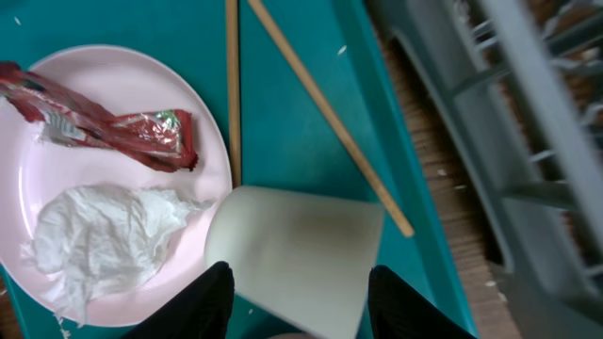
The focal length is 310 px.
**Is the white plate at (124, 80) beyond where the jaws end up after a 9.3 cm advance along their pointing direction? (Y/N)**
Y

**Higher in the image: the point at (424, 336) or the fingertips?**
In the image, the fingertips appear higher than the point at (424, 336).

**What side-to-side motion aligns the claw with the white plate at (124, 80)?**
Something like 12.5 cm to the left.

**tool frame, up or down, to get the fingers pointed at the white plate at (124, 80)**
Move up.

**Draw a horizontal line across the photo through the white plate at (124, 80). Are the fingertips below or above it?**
The fingertips appear below the white plate at (124, 80) in the photo.

